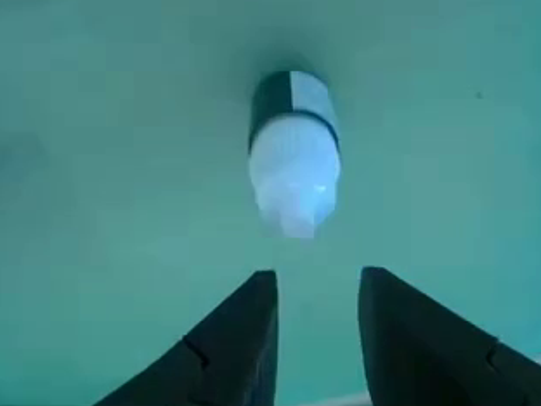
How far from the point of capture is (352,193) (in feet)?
0.491

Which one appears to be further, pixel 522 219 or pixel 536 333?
pixel 536 333

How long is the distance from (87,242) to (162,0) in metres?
0.071

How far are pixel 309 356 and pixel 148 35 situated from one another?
4.51 inches

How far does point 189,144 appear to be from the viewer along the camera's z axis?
140 millimetres

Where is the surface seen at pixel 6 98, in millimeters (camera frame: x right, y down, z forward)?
(-63, -25, 130)

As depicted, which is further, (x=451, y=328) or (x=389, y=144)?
(x=389, y=144)

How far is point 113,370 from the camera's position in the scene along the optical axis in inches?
7.28

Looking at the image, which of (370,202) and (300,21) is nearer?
(300,21)

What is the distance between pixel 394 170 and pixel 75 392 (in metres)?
0.130

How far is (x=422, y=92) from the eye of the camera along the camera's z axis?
13.4 centimetres

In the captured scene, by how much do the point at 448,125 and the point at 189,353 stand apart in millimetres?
95

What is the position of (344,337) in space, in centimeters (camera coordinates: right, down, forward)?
(2.3, 4.3, 18.1)

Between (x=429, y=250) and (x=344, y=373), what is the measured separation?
57 millimetres

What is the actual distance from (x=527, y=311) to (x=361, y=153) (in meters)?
0.080

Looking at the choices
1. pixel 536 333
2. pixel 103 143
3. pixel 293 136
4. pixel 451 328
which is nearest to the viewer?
pixel 451 328

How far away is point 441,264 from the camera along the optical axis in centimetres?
16.5

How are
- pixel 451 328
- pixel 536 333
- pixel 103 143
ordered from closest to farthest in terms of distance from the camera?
pixel 451 328, pixel 103 143, pixel 536 333

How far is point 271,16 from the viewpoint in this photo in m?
0.122

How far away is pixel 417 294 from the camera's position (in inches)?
3.61

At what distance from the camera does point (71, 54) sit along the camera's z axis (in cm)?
12.5

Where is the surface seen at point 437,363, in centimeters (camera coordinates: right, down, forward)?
(2.0, 1.9, 6.8)

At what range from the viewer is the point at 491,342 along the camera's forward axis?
0.242 feet
